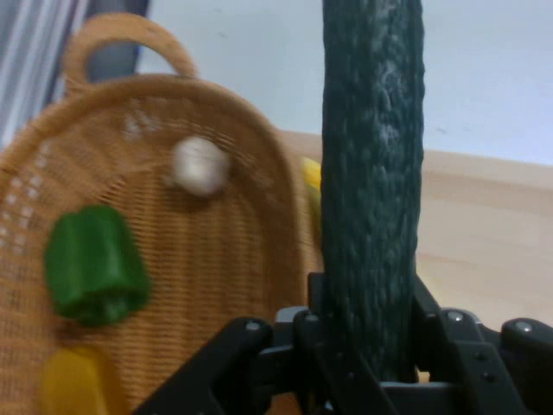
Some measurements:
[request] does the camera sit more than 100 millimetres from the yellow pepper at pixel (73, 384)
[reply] Yes.
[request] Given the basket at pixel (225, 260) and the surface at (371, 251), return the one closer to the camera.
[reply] The surface at (371, 251).
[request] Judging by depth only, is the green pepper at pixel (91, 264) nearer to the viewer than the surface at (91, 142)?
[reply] Yes.
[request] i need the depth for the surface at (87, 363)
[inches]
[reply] 14.2 inches.
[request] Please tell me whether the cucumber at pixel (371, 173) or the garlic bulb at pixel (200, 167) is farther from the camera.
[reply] The garlic bulb.
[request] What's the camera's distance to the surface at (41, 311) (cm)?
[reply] 42.5 centimetres.
